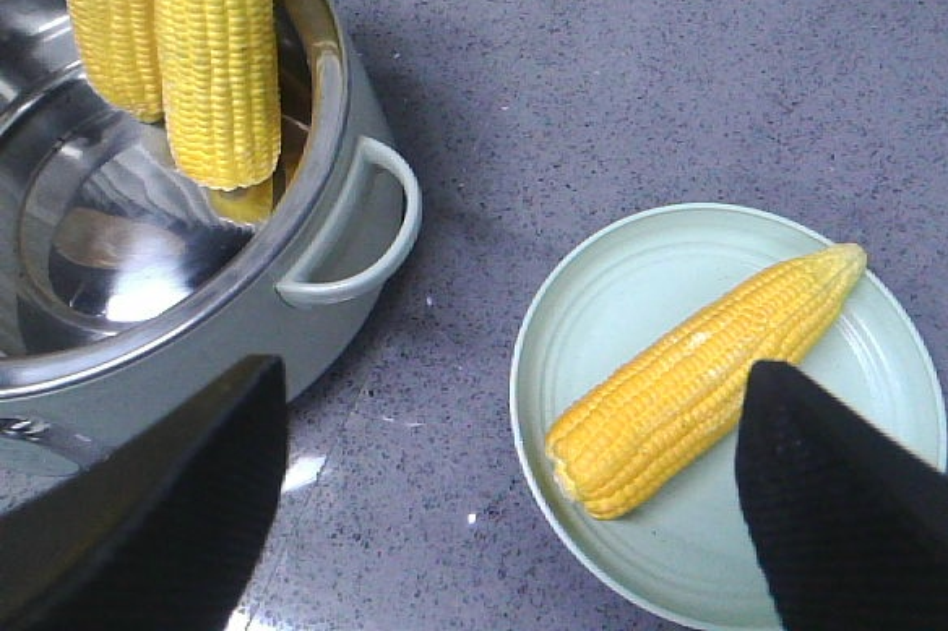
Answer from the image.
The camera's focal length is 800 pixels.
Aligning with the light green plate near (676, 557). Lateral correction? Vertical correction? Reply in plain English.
That's 2.8 inches right and 7.8 inches down.

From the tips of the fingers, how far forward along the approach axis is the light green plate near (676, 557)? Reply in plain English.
Something like 7.0 inches.

